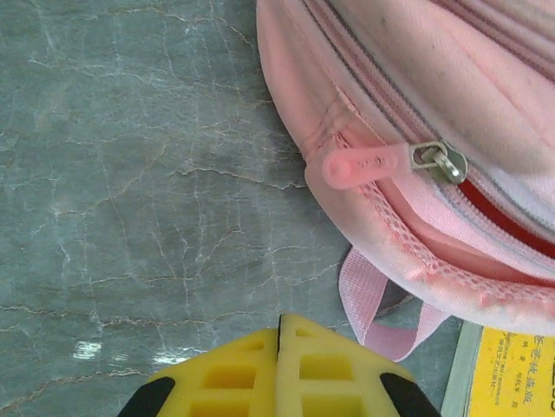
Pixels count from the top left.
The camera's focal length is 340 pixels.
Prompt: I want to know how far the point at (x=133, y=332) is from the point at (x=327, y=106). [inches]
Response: approx 6 in

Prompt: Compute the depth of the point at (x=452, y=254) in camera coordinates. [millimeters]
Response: Around 134 mm.

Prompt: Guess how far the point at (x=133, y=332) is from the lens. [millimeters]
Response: About 169 mm.

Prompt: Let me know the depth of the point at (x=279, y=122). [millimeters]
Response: Approximately 172 mm.

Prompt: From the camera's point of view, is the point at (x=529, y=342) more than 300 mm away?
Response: No.

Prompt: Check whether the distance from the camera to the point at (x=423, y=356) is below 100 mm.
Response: No.

